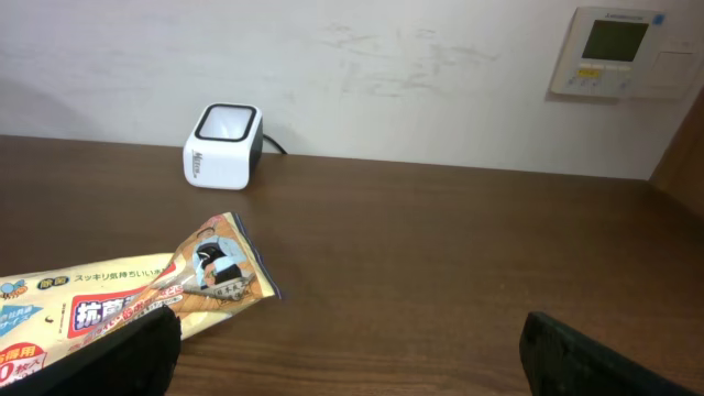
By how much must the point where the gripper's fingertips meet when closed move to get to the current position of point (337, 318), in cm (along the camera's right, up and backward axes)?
(-1.0, -7.2, -22.0)

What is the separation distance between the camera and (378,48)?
0.55 m

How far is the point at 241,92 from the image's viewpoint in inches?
22.94

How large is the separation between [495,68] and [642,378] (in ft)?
1.93

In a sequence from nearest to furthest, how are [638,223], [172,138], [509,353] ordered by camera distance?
[509,353]
[638,223]
[172,138]

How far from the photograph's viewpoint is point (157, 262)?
1.038 feet

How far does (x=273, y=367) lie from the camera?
26.8 centimetres

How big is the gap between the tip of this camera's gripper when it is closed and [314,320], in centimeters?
22.9

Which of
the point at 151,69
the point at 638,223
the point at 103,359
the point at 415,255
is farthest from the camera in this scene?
the point at 151,69

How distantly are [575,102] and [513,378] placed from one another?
0.50 metres

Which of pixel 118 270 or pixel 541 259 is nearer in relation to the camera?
pixel 118 270

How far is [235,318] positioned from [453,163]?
0.47 m

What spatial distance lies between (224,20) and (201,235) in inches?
14.75

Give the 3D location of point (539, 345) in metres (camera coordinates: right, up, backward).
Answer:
(0.046, -0.036, -0.086)

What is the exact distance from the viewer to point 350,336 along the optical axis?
299 millimetres

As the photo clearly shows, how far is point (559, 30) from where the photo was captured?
0.54m

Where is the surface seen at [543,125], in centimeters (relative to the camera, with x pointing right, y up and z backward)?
(33.7, 12.3, -61.3)

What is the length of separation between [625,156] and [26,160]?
3.278 feet

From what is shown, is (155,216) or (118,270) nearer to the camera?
(118,270)

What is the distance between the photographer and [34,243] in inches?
14.64

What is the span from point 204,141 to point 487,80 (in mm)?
445

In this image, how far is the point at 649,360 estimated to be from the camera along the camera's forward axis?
0.985 ft

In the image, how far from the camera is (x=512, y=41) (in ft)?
1.79

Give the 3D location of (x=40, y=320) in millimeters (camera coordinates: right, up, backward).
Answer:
(-222, -89, -254)

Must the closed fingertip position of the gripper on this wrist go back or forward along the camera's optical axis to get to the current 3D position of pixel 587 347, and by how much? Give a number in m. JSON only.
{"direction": "back", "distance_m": 0.024}

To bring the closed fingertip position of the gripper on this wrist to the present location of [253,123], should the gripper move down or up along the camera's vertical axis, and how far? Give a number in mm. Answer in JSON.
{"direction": "up", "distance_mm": 142}

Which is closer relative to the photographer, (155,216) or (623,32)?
(155,216)
